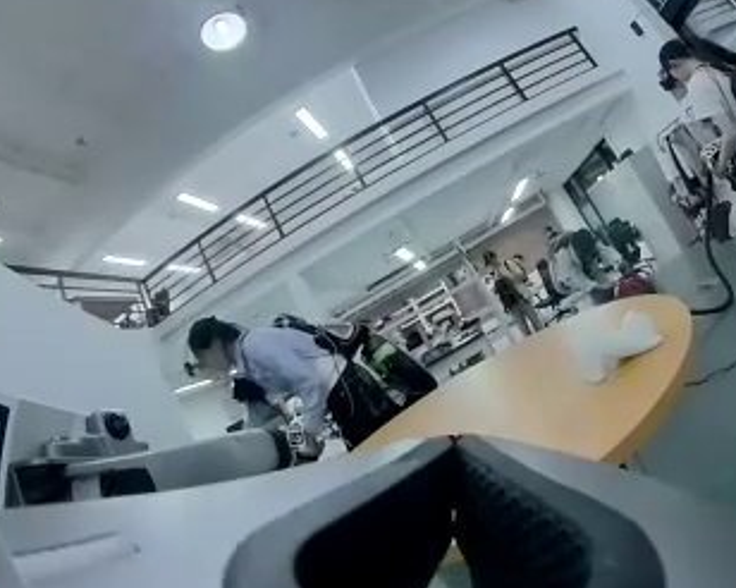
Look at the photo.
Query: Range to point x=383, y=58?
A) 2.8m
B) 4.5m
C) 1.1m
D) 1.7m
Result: B)
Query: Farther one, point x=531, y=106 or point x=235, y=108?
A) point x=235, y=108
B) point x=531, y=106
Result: A)
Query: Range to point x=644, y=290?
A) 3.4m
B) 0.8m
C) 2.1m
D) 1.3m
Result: C)
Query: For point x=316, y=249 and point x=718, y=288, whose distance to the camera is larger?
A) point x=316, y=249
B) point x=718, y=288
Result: A)
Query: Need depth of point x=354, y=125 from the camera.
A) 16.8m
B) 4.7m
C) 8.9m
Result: B)
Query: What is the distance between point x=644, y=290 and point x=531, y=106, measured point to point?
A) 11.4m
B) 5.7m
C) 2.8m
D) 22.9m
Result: C)
